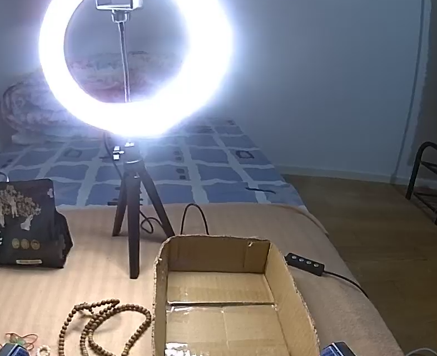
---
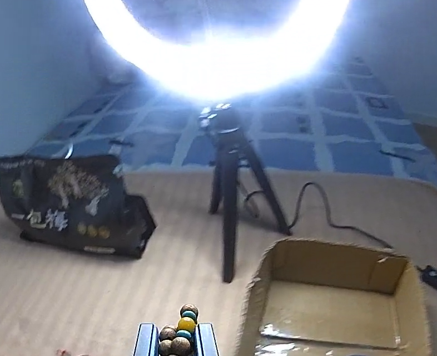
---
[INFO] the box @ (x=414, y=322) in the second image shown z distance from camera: 0.28 m
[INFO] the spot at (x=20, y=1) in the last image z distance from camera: 0.76 m
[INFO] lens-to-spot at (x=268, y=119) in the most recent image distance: 0.81 m
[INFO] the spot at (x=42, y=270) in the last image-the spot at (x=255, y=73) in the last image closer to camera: the spot at (x=255, y=73) in the last image
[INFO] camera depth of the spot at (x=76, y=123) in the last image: 0.93 m
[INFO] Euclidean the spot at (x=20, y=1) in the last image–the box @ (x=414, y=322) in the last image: 1.09 m
